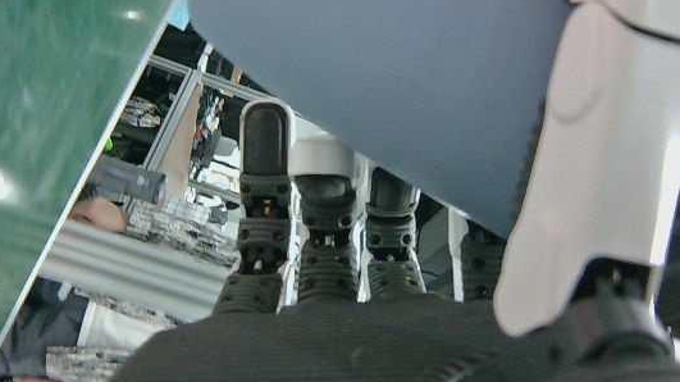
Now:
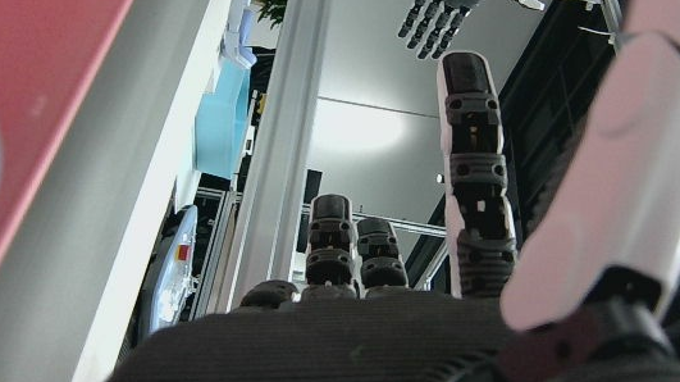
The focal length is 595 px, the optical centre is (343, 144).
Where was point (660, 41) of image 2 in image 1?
moved
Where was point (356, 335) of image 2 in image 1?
on the gripper
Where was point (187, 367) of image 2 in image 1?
on the gripper
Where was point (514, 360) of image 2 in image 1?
on the gripper
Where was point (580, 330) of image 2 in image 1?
on the gripper
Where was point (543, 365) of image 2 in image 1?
on the gripper
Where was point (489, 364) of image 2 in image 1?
on the gripper
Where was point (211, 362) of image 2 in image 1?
on the gripper
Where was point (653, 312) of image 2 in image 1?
on the gripper
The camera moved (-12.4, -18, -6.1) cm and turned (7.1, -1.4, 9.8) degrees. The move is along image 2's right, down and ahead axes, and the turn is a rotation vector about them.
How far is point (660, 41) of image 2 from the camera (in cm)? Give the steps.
Match in image 1: it moved, so can't triangulate
Depth by eye ≈ 8.9 cm
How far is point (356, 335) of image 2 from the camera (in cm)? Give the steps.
Match in image 1: it moves with the camera, so can't triangulate
Depth by eye ≈ 9.8 cm
